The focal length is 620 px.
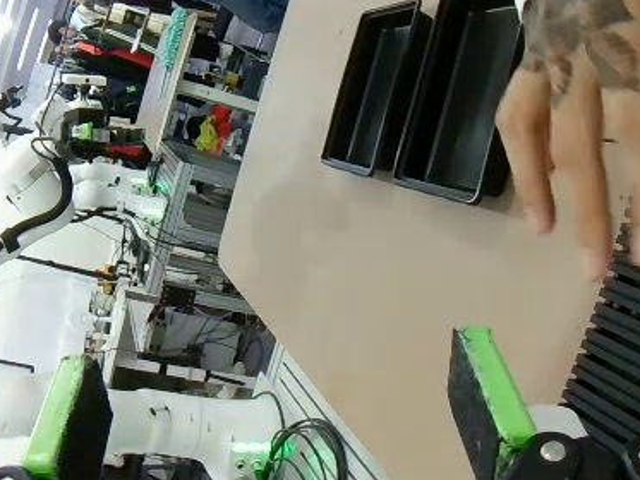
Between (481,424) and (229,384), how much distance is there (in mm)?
2967

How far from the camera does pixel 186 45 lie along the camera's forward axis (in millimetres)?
2346

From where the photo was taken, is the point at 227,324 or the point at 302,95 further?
the point at 227,324

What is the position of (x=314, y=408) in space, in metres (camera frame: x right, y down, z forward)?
(-0.008, 0.274, 0.981)

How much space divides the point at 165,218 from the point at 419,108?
6.864 ft

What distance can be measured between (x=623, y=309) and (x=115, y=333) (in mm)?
2517

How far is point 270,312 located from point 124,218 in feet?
6.787

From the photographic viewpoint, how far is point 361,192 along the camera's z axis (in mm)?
682

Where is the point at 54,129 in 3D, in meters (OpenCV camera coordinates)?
(-0.445, -0.180, 0.962)

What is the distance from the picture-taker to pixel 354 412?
59.2cm

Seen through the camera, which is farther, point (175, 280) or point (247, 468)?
point (175, 280)

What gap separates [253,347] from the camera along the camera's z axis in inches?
133.28

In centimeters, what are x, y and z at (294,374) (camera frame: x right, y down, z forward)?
(-4.5, 23.9, 108.4)

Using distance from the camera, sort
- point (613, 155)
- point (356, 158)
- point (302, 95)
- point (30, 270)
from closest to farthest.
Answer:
point (613, 155) → point (356, 158) → point (302, 95) → point (30, 270)

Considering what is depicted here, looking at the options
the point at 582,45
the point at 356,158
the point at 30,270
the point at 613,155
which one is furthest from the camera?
the point at 30,270

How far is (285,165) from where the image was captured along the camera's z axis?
0.924 meters

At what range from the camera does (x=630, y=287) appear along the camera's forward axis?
12.37 inches

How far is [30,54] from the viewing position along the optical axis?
19.514ft

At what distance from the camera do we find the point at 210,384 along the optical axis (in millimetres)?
2958

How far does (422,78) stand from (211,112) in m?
3.845

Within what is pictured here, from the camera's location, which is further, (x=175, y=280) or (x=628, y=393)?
(x=175, y=280)

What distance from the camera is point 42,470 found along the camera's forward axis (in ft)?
0.311

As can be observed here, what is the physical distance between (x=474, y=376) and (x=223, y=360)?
11.153 feet
